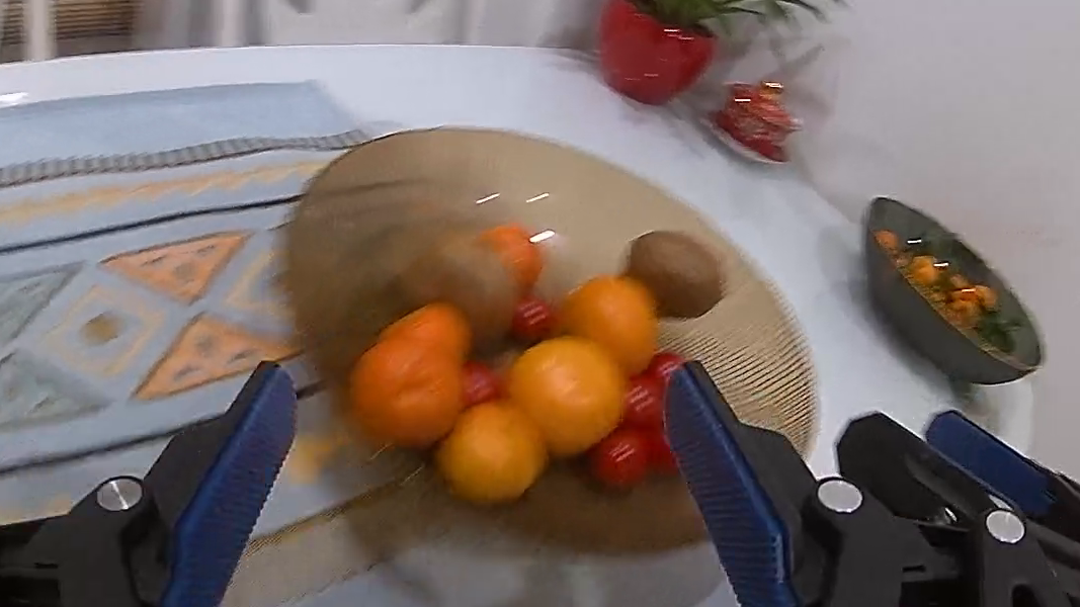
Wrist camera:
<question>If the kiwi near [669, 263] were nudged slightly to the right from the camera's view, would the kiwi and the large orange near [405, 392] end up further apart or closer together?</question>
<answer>further apart</answer>
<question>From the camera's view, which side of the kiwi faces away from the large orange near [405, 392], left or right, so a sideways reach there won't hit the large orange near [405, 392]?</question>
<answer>right</answer>
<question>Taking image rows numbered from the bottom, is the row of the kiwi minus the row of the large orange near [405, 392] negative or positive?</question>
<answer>positive</answer>
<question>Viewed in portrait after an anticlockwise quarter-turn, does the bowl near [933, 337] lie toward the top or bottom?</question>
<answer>top</answer>
